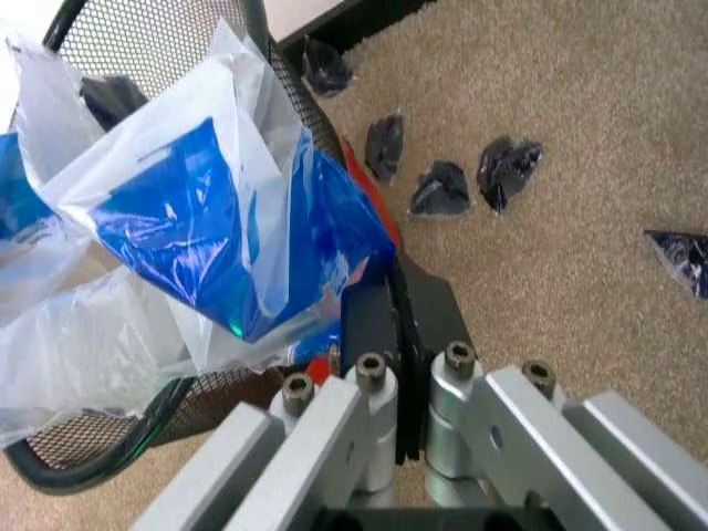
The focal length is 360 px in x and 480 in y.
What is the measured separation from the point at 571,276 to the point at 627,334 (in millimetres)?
53

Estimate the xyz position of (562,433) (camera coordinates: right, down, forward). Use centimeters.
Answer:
(3.8, 2.2, 6.5)

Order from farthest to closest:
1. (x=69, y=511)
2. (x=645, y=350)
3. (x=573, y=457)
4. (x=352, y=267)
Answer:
(x=69, y=511) > (x=645, y=350) > (x=352, y=267) > (x=573, y=457)

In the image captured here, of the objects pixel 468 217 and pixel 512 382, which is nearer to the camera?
pixel 512 382

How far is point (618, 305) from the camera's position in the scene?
29.3 centimetres

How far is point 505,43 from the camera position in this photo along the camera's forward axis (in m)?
0.376

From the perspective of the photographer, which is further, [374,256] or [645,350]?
[645,350]

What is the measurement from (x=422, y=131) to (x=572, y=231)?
6.73 inches

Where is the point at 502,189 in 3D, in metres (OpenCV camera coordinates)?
(0.149, -0.058, 0.352)

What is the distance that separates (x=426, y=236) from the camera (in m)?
0.379

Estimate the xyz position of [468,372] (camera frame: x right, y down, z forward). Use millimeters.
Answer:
(29, 19, 88)

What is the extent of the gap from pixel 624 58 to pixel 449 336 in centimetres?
35.4

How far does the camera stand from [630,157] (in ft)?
1.014

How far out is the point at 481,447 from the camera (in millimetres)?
81

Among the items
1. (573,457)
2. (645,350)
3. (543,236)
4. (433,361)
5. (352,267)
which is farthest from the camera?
(543,236)

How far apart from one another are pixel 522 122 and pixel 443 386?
333mm

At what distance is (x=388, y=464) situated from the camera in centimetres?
8.9

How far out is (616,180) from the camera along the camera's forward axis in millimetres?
310

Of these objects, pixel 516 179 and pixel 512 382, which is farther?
pixel 516 179

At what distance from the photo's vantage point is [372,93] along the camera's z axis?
1.444ft

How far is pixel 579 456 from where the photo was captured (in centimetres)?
6.0

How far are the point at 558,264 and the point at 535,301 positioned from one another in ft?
0.102
